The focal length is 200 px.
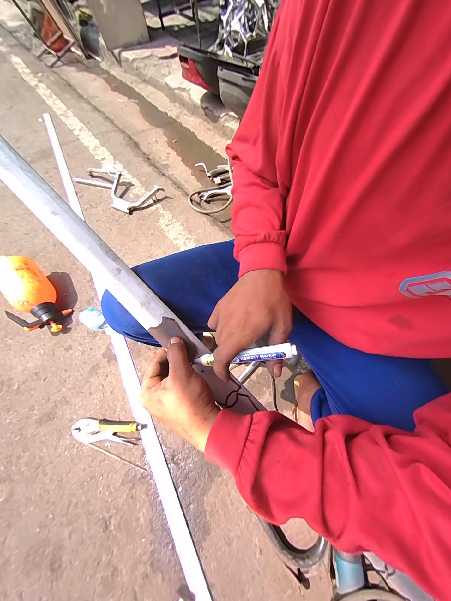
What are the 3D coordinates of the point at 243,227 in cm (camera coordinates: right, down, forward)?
(2.6, -10.4, 28.7)

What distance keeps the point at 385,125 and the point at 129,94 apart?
232.5 centimetres

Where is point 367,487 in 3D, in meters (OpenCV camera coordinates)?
(0.111, 0.147, 0.157)

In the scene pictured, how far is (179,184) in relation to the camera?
1.182 metres

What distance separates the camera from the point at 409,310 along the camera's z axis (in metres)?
0.225

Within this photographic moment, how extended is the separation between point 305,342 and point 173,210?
3.095ft

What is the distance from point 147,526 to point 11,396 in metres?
0.571

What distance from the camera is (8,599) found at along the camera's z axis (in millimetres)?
449

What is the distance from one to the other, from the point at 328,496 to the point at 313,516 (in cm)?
1.9

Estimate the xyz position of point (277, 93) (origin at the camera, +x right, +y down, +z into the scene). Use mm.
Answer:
(50, -200, 193)

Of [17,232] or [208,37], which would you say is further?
[208,37]

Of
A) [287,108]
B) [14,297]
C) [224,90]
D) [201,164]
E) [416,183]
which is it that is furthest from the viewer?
[201,164]

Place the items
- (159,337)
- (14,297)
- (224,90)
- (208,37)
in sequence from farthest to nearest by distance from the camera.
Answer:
(208,37) > (224,90) > (14,297) > (159,337)

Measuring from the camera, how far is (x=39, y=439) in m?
0.594

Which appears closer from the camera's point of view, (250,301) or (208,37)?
(250,301)

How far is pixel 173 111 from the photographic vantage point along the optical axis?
4.743 ft

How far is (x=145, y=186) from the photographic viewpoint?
1101 millimetres

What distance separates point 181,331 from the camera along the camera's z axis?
0.271 m

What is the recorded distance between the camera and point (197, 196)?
1137 millimetres

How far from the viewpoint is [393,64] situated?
4.89 inches

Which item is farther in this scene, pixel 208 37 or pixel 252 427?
pixel 208 37

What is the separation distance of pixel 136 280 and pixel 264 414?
231 millimetres

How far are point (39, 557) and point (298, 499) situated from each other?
75.0 centimetres
